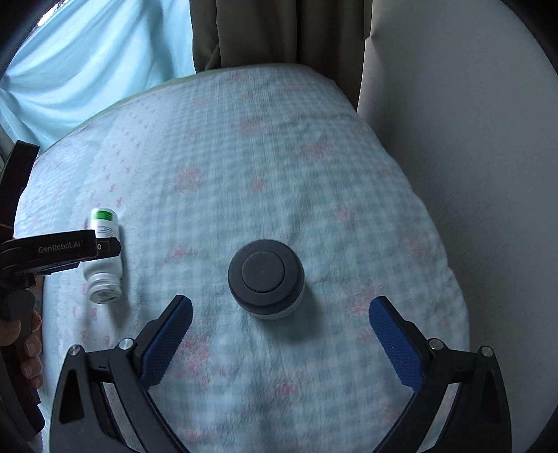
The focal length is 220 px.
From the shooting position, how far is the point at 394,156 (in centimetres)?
45.1

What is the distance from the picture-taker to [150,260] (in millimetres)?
192

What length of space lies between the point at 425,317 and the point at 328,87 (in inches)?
17.26

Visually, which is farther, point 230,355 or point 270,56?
point 270,56

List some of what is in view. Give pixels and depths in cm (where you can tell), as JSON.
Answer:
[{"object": "dark round lid", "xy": [265, 278], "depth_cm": 13.6}, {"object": "beige wall", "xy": [453, 122]}]

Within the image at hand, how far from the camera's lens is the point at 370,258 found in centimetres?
18.6

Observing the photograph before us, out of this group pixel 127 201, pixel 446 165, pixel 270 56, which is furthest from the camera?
pixel 270 56

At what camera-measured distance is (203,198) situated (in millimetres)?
222

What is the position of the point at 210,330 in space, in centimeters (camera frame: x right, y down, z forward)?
(-5.8, 7.9, 16.2)

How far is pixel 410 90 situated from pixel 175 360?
0.592 metres

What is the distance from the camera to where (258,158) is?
24.5 centimetres

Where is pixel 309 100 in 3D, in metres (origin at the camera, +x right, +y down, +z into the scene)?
(0.052, -0.238, 0.315)

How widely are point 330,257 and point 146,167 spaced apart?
0.271 meters

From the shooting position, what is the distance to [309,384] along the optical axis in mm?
138

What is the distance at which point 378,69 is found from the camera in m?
0.381

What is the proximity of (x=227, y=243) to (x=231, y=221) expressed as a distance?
25 millimetres

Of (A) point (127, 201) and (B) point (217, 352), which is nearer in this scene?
(B) point (217, 352)

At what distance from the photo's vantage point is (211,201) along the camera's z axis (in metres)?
0.220
